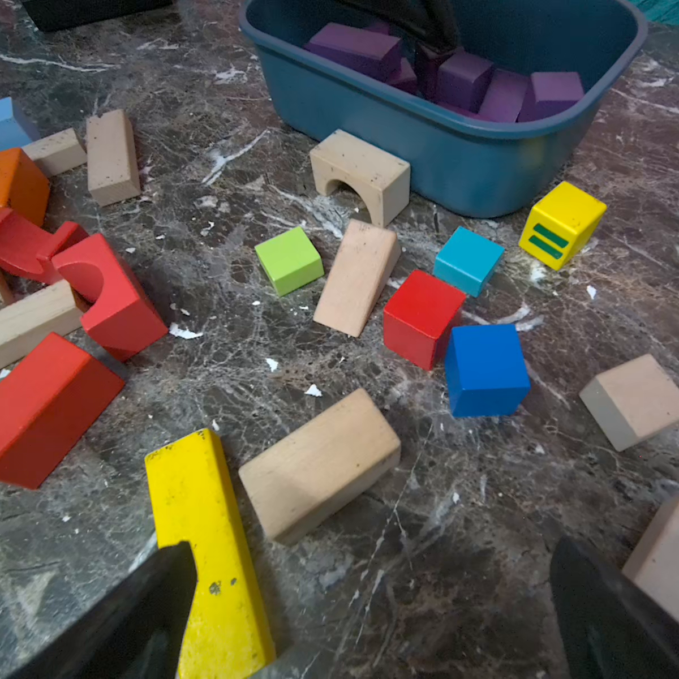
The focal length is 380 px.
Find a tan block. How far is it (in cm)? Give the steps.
Location: (335, 456)
Edge pixels: (256, 512), (387, 423)
Size in pixels = √((387 − 256)² + (512 − 423)²) = 158 px
Real size ≈ 5.9 cm
Distance = focal length × real size / size in pixels = 380 × 5.9 / 158 = 14.2 cm
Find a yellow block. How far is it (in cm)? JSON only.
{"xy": [196, 512], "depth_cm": 15.6}
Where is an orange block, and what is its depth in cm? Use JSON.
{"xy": [7, 182], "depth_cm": 24.4}
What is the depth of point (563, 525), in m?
0.16
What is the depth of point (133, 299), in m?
0.19
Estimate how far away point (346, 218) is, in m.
0.26
